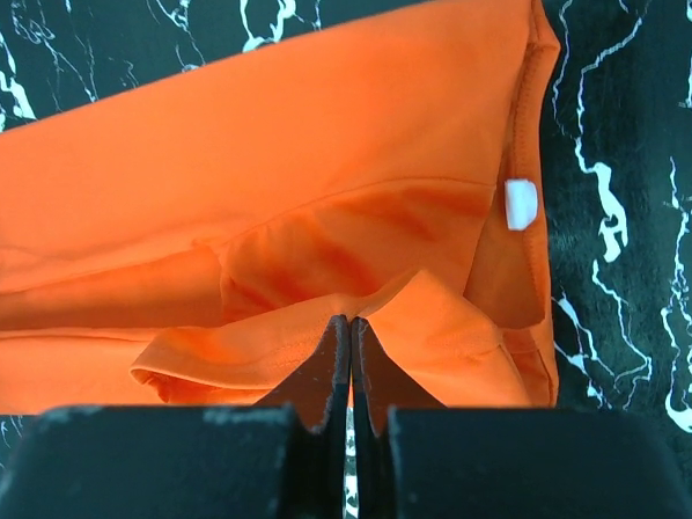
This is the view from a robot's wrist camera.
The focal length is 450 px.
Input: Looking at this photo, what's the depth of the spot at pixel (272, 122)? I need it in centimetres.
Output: 27.4 cm
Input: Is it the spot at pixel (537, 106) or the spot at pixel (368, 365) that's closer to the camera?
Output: The spot at pixel (368, 365)
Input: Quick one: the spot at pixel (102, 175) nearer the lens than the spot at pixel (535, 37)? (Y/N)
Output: N
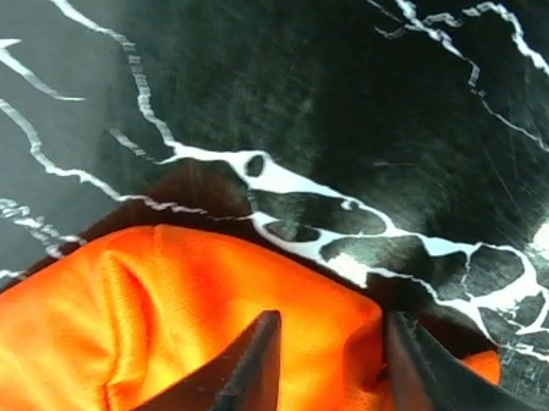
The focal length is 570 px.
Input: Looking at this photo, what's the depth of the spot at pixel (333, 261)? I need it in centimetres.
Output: 14.6 cm
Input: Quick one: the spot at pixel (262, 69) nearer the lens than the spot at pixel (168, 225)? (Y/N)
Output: Y
